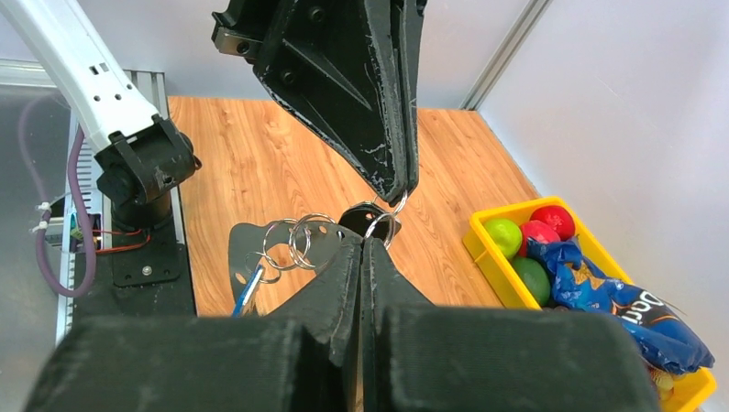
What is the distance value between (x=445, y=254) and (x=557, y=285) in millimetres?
173

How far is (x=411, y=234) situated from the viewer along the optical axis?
650mm

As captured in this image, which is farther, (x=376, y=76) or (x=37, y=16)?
(x=37, y=16)

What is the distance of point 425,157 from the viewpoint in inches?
31.43

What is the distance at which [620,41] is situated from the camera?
0.707 m

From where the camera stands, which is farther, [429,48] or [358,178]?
[429,48]

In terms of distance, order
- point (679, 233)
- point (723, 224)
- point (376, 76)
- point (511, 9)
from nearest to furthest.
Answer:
point (376, 76) < point (723, 224) < point (679, 233) < point (511, 9)

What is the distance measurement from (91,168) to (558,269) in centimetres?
68.8

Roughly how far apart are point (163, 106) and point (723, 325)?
3.113 ft

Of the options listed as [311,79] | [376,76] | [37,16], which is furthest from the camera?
[37,16]

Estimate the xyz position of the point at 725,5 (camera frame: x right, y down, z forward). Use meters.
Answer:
(0.536, -0.297, 0.582)

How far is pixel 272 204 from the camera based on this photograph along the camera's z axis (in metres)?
0.589

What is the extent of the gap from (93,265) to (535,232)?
1.984ft

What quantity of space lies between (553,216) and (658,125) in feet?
0.752

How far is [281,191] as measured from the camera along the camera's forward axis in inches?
24.06

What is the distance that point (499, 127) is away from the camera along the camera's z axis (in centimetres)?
96.0

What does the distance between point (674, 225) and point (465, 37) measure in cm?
53.9

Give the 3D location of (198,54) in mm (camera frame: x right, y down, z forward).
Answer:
(-288, -263, 673)

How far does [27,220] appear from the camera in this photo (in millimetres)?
448

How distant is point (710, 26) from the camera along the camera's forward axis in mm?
599

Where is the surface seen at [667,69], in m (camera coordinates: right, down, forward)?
(0.504, -0.228, 0.650)

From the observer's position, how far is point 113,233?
1.522ft

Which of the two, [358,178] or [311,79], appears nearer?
[311,79]
